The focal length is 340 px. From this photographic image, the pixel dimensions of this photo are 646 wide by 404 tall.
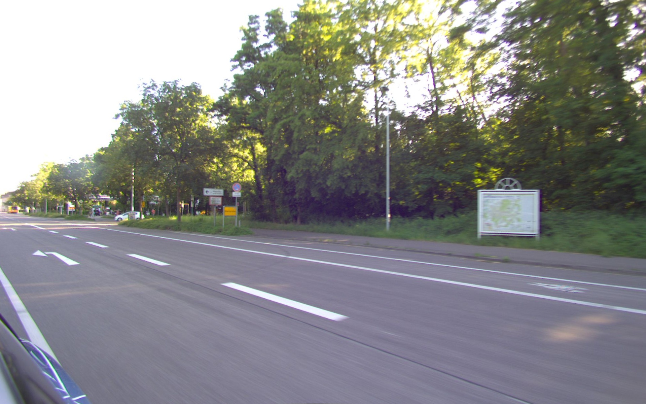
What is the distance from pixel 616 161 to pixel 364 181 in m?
12.5

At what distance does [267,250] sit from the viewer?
43.4ft

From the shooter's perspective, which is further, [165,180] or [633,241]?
[165,180]

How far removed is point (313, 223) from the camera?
26.8m

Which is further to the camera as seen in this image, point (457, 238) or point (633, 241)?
point (457, 238)

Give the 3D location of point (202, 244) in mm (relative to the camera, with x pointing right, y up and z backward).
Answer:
(-5339, -1936, -15457)

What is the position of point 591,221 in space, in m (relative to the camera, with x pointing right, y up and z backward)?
(11.68, -0.87, -14.35)

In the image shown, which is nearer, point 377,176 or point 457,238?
point 457,238

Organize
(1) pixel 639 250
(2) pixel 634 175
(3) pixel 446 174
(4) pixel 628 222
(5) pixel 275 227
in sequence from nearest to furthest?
(1) pixel 639 250 < (4) pixel 628 222 < (2) pixel 634 175 < (3) pixel 446 174 < (5) pixel 275 227

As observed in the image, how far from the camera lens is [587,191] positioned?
17125mm

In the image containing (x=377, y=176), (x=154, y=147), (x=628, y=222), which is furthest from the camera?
(x=154, y=147)

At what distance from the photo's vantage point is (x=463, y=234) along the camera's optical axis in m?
17.1

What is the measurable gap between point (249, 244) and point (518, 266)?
11.2 metres

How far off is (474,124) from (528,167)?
488cm

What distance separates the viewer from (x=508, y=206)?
50.8 ft

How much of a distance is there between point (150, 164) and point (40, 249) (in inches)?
637

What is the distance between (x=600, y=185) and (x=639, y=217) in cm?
386

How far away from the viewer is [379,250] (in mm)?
14892

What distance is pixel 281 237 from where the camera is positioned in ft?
68.2

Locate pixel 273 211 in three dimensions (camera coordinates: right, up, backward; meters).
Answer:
(-4.13, -0.99, -31.36)

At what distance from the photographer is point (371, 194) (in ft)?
72.9

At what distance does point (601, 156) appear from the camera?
53.9 feet

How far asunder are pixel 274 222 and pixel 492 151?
19.1m
